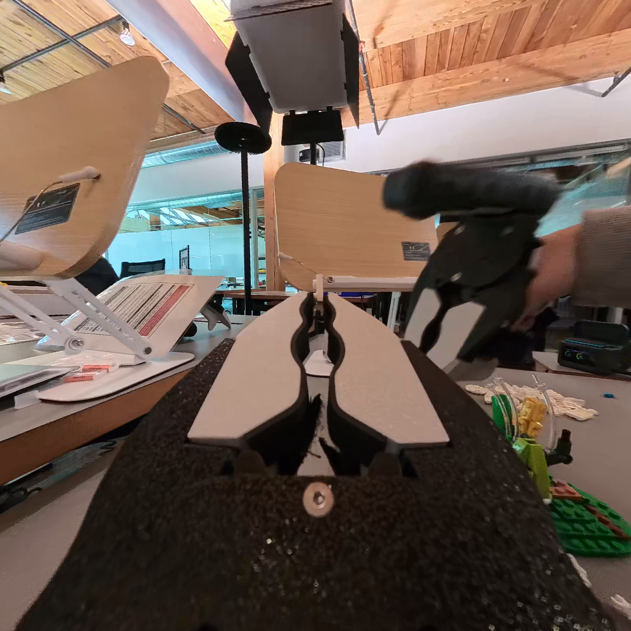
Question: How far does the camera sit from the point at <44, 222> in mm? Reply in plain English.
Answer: It's 221 millimeters away.

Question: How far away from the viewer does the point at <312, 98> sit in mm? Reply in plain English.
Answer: Roughly 670 millimeters from the viewpoint.

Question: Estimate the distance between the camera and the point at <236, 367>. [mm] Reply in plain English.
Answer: Around 83 millimeters.

